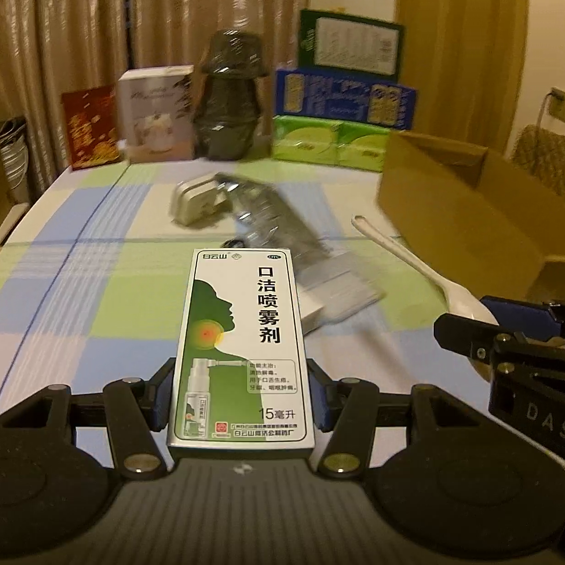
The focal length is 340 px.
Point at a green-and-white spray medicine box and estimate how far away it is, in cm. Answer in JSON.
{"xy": [242, 343], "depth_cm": 13.9}
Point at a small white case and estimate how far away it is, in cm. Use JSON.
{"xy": [196, 202], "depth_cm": 41.4}
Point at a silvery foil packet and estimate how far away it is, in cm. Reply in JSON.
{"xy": [276, 221], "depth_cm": 36.1}
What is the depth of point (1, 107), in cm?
121.8
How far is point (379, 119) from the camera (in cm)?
55.5
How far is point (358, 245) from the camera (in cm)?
42.0
